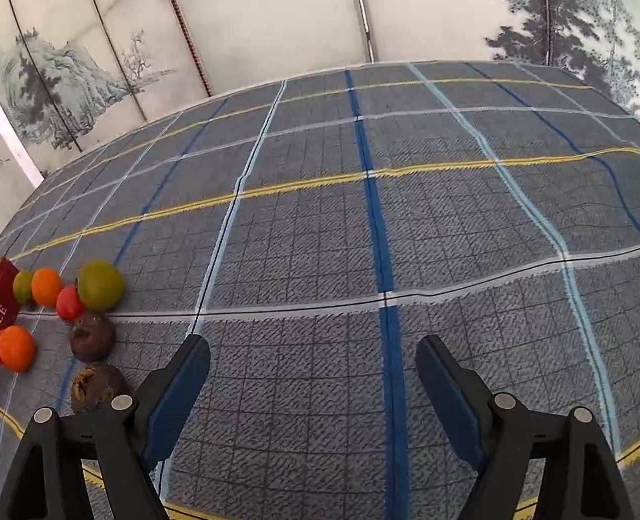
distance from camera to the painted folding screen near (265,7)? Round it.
59 cm
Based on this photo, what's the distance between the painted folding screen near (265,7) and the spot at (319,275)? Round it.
81 cm
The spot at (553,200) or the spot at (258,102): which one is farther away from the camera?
the spot at (258,102)
